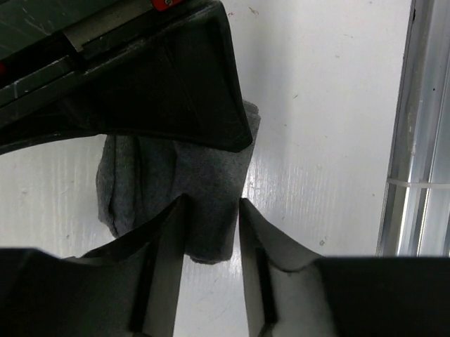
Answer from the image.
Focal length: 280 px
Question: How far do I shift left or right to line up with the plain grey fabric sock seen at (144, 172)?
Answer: 40mm left

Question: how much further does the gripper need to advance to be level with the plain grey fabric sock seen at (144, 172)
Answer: ~17mm

